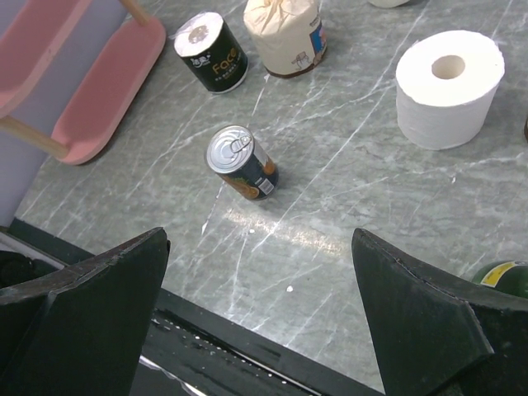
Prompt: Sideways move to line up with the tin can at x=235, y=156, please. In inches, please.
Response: Close to 1.7 inches to the left.

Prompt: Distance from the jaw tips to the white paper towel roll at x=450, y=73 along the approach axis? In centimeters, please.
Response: 28.7 centimeters forward.

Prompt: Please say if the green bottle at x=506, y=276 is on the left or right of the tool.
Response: Right, judging by the image.

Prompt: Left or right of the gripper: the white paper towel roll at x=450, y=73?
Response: Confirmed: right.

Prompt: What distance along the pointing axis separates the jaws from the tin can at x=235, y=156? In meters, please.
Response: 0.236 meters ahead.

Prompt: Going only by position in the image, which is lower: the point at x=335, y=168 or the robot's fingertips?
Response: The robot's fingertips are lower in the image.

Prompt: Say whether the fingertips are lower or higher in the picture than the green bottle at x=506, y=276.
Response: In the picture, the fingertips appear higher than the green bottle at x=506, y=276.

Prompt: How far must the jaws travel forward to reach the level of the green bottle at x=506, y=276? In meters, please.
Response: Approximately 0.039 meters.

